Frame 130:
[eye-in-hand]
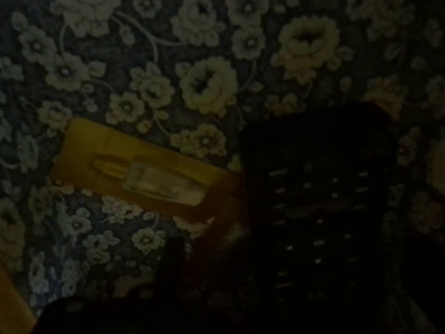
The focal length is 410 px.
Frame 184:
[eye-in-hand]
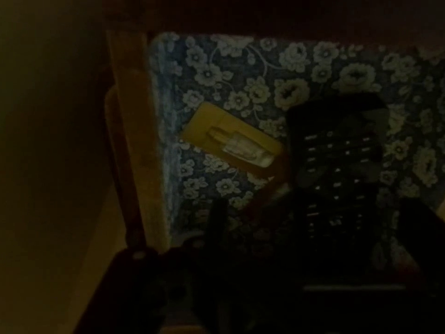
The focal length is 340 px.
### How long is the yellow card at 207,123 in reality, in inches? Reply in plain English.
It's about 2.8 inches long.

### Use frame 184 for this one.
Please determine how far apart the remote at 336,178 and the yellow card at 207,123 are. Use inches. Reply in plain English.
Roughly 3.3 inches.

